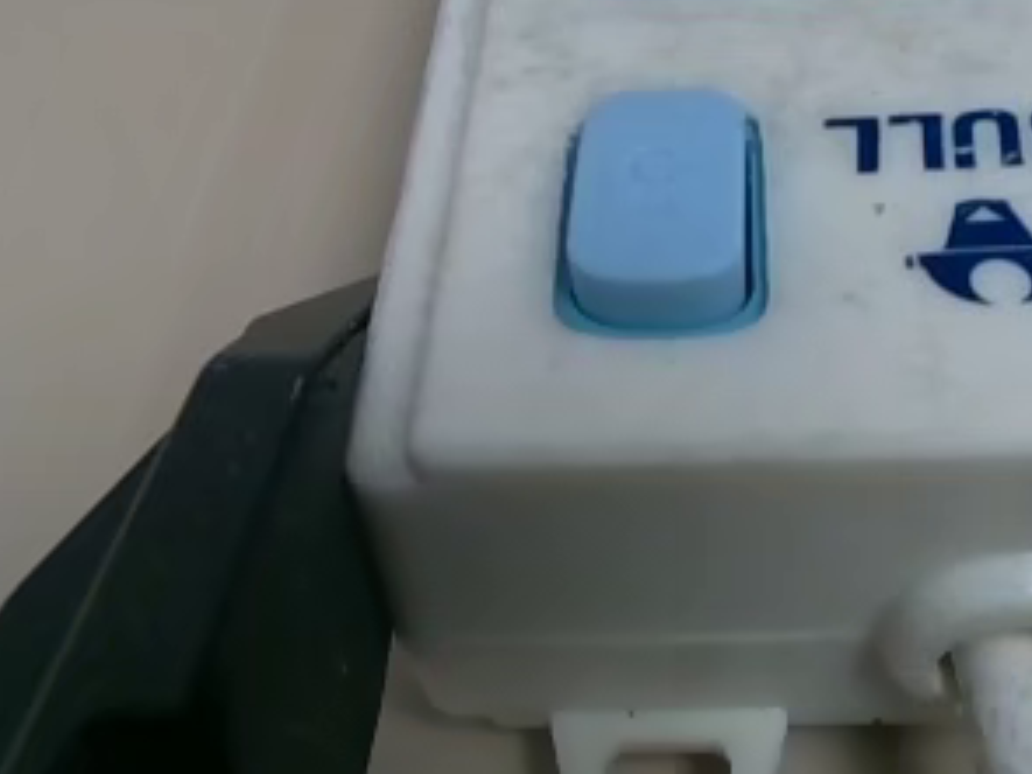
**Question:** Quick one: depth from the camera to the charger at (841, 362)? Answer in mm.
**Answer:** It's 78 mm away.

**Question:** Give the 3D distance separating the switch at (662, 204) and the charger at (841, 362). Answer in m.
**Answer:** I'd say 0.014 m.

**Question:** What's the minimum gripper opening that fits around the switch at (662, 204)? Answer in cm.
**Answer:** Approximately 1.1 cm.

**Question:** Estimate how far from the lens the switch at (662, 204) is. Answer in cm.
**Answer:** About 8.3 cm from the camera.

